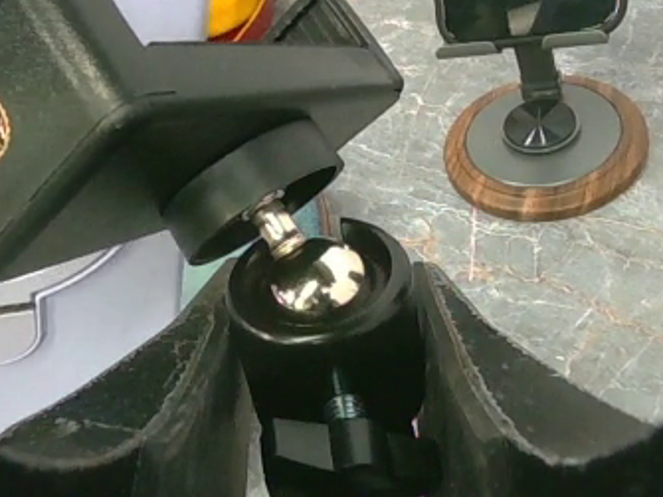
> What's the distance to point 475,139 from the camera position?
1: 0.366 m 2: 0.122 m 3: 0.636 m 4: 0.211 m
1
> Estimate the distance that separates point 12,262 and point 555,101.
1: 0.304 m 2: 0.125 m 3: 0.473 m 4: 0.195 m
1
> Which sits closer to the camera, point 594,337 or point 555,101, in this frame?
1: point 594,337 2: point 555,101
1
> What depth does the camera see point 16,36 at?
1: 0.081 m 2: 0.173 m 3: 0.798 m 4: 0.371 m
1
